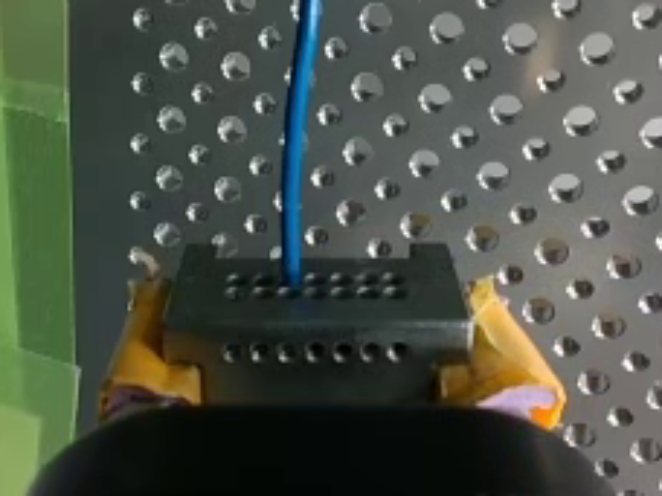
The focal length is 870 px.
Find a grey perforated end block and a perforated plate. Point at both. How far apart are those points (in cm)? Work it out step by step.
Grey perforated end block: at (341, 340), depth ~ 11.3 cm
Perforated plate: at (614, 76), depth ~ 23.4 cm
Offset in the image plane ~ 9.3 cm
Depth offset = 23.4 - 11.3 = 12.1 cm
Total distance = sqrt(offset in the image plane**2 + depth offset**2) = sqrt(9.3**2 + 12.1**2) = 15.3 cm
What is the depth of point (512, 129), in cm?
24.6
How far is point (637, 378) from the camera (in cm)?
26.3
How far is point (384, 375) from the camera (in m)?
0.114
